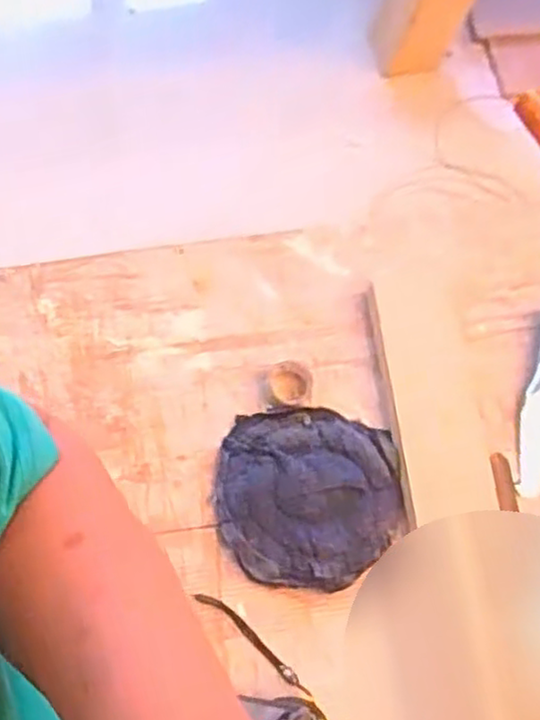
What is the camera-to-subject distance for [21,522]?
25.3 centimetres

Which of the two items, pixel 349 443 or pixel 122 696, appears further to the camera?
pixel 349 443

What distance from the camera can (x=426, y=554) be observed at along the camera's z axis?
0.644 meters

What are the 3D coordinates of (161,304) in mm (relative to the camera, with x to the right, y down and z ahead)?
(-115, -52, 710)

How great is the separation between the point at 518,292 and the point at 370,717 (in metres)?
0.460

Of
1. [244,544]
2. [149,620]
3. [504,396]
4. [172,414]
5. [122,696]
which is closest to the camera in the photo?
[122,696]

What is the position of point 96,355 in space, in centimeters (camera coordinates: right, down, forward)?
(-17.4, -0.4, 66.7)

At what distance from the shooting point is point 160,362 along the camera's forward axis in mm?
679

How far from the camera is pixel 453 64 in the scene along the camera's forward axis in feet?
6.974

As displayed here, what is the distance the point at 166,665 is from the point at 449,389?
556 millimetres

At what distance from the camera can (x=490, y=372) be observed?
0.744 metres

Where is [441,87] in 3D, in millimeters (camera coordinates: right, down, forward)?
(391, -651, 2104)

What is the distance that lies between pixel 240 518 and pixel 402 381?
22.0 centimetres

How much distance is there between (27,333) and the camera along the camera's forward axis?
0.655 meters

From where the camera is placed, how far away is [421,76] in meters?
2.111

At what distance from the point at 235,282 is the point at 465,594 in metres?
0.375

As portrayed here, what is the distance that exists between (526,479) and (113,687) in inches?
23.02

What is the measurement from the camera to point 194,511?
0.613m

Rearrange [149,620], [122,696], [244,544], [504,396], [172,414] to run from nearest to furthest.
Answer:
[122,696] → [149,620] → [244,544] → [172,414] → [504,396]

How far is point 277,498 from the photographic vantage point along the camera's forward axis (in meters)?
0.623

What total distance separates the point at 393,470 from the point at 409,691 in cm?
20.3

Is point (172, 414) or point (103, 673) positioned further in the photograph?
point (172, 414)
